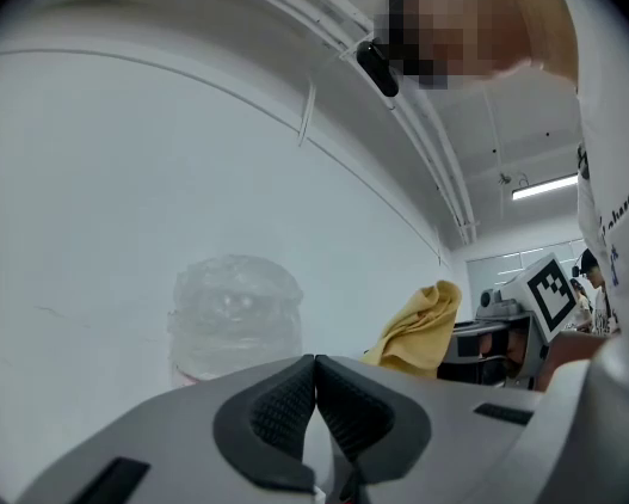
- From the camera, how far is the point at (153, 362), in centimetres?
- Looking through the camera, the point at (153, 362) is about 29.1 cm away.
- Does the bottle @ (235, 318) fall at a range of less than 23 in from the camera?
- yes
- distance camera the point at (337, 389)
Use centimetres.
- From the viewpoint of this photo, the point at (337, 389) is 7.7 cm away.
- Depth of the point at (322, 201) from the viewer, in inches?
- In this image, the depth of the point at (322, 201) is roughly 33.3 in.
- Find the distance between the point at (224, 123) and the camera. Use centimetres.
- Measured from the camera, the point at (224, 123) is 58.5 cm away.
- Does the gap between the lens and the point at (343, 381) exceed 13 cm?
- no
